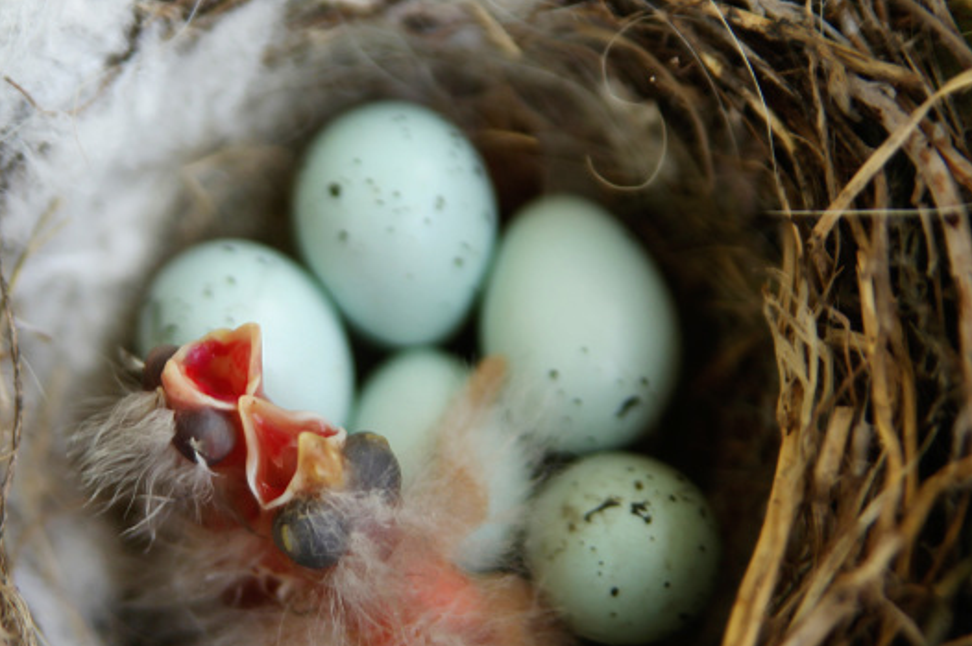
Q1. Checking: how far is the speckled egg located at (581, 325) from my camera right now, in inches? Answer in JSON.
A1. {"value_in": 4.1}

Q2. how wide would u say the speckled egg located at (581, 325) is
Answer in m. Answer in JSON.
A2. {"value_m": 0.014}

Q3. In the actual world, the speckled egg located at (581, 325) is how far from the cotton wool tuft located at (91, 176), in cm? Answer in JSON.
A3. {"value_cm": 3.7}

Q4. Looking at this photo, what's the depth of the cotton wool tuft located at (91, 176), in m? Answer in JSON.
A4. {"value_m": 0.110}

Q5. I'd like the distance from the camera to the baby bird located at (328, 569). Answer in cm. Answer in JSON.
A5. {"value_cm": 10.5}

